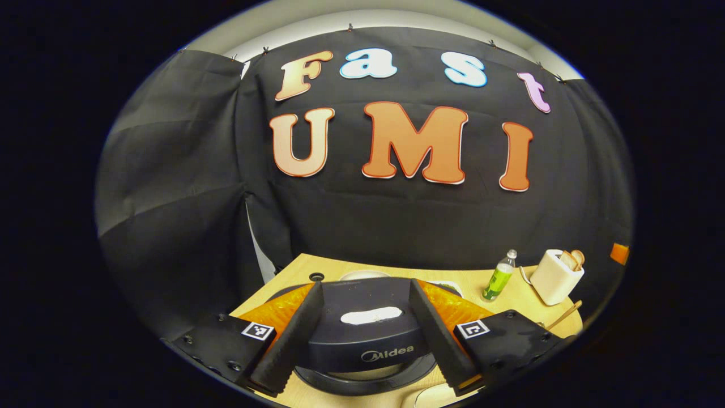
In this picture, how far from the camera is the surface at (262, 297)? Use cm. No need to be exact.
45 centimetres
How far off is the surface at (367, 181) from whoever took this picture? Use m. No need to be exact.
0.64 metres
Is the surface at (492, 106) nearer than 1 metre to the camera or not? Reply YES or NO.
YES
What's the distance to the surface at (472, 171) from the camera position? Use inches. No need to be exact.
21 inches
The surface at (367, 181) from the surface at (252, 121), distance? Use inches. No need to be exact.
29 inches
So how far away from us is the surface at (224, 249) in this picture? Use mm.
707 millimetres
